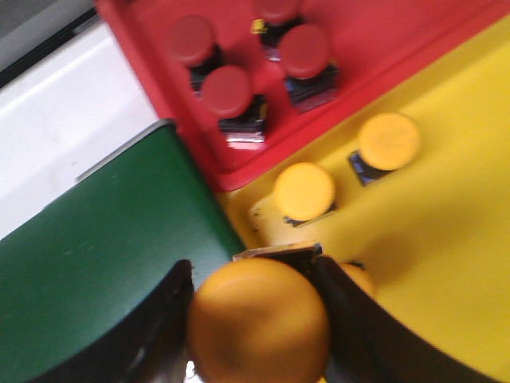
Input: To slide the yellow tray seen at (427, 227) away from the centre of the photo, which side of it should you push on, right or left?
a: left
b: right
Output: a: left
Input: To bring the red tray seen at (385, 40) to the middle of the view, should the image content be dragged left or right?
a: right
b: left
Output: b: left
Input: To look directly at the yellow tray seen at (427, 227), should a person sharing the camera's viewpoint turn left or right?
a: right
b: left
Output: a: right
